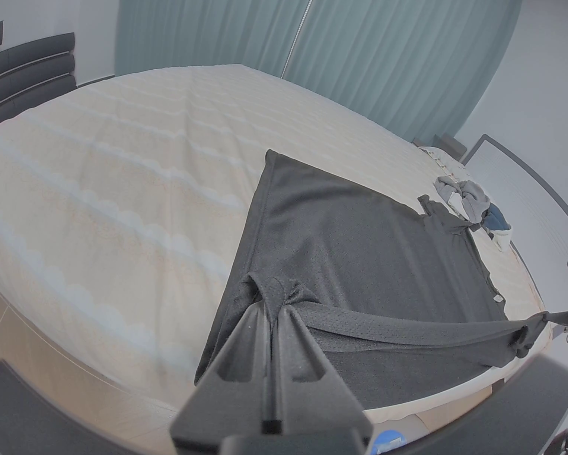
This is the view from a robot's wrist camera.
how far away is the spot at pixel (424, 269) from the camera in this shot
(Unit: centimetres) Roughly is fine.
Maybe 26 centimetres.
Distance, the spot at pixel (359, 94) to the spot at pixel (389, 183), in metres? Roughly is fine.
About 1.30 metres.
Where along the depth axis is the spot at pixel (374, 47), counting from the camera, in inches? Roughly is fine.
Looks like 39 inches.
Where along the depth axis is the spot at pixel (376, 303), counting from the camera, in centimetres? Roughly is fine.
About 19 centimetres.
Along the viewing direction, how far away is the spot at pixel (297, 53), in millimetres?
Depth: 1088 millimetres.
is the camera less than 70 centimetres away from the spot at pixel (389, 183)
yes
